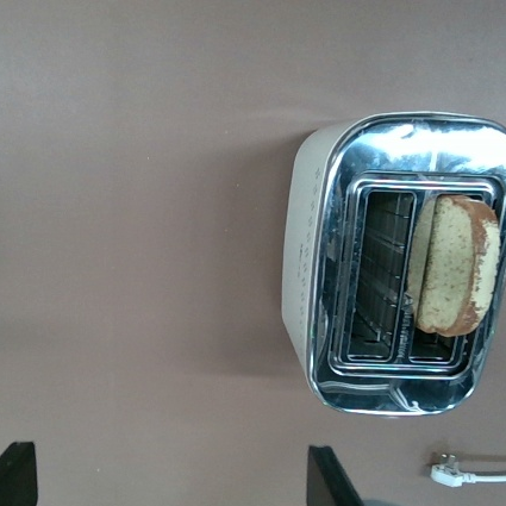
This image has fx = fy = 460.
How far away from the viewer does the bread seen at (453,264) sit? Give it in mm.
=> ~331 mm.
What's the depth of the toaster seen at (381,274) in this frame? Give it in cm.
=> ~41.1 cm.
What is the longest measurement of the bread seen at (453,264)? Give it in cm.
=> ~10.2 cm.
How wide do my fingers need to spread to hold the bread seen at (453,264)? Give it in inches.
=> ~1.9 in.
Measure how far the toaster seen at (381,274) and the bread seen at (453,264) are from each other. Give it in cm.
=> ~8.3 cm.
